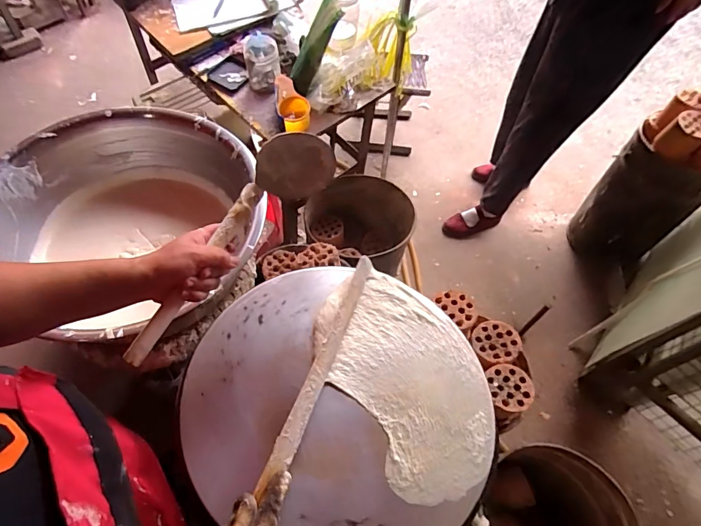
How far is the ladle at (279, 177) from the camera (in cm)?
49.6
